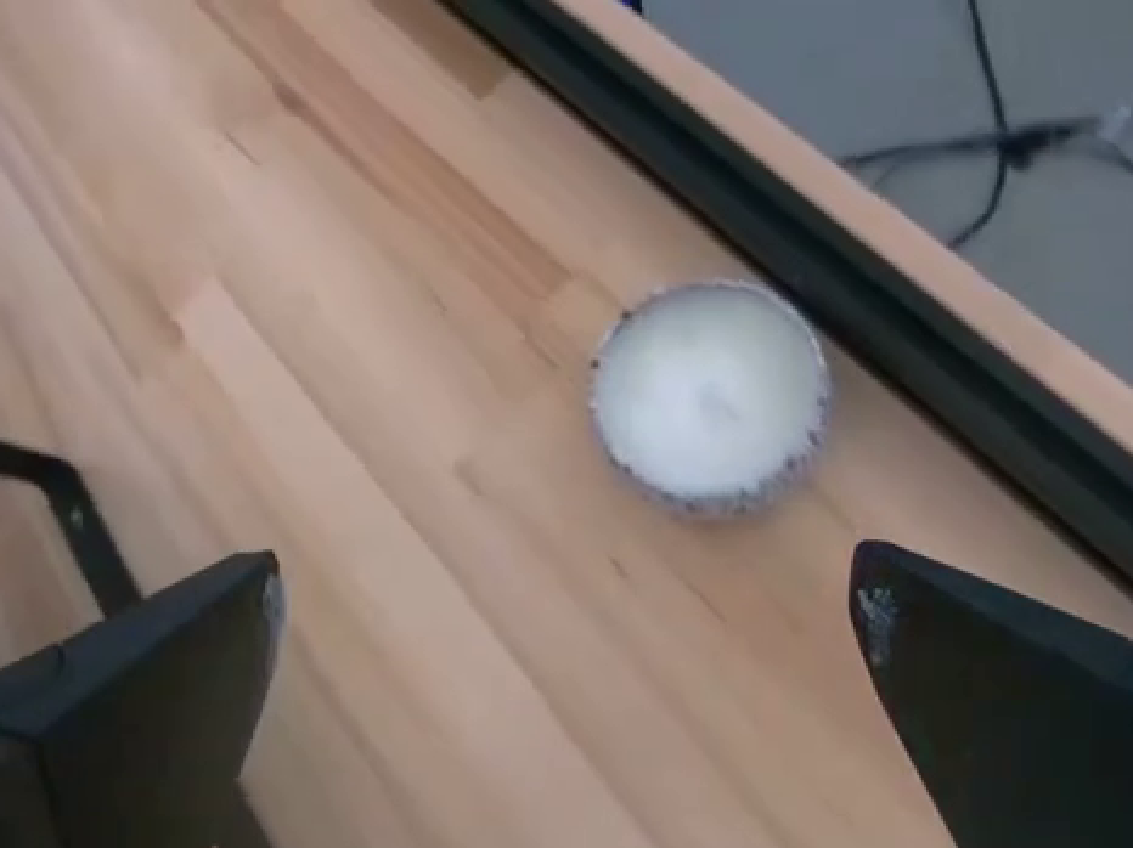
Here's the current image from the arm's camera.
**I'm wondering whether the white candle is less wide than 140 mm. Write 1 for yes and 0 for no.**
1

